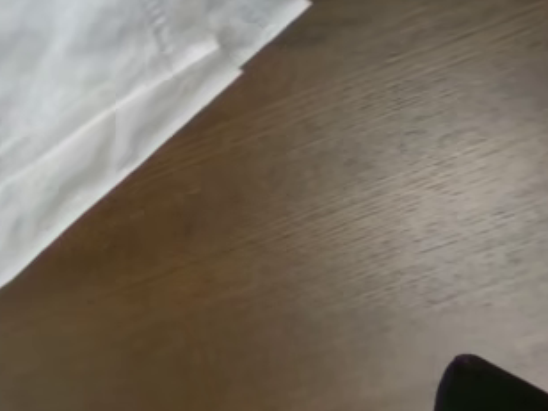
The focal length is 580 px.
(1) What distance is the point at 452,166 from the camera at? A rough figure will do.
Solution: It's roughly 0.26 m from the lens.
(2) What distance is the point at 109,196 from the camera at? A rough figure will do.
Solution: It's roughly 0.23 m from the lens.
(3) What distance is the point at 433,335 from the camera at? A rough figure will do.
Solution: It's roughly 0.30 m from the lens.
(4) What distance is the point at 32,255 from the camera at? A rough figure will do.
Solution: It's roughly 0.24 m from the lens.
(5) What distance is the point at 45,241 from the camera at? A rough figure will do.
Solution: It's roughly 0.24 m from the lens.
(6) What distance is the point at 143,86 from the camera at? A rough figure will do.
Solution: It's roughly 0.22 m from the lens.
